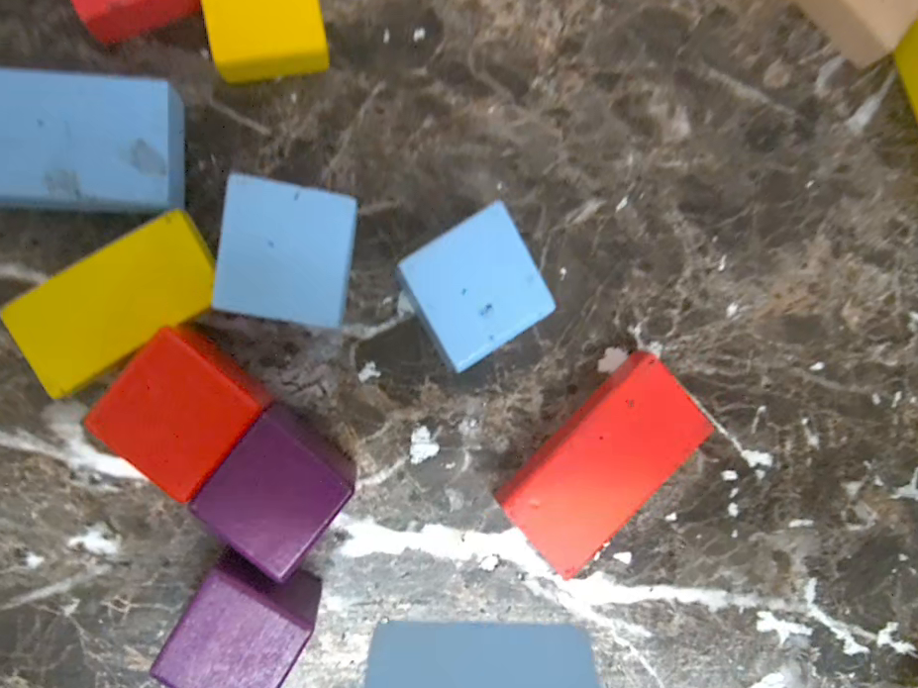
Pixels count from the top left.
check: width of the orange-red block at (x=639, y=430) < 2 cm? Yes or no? no
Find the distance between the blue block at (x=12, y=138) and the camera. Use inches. 6.3 in
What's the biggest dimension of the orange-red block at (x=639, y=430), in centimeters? 5.9 cm
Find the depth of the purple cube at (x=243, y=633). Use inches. 6.4 in
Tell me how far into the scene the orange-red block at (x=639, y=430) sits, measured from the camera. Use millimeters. 190 mm
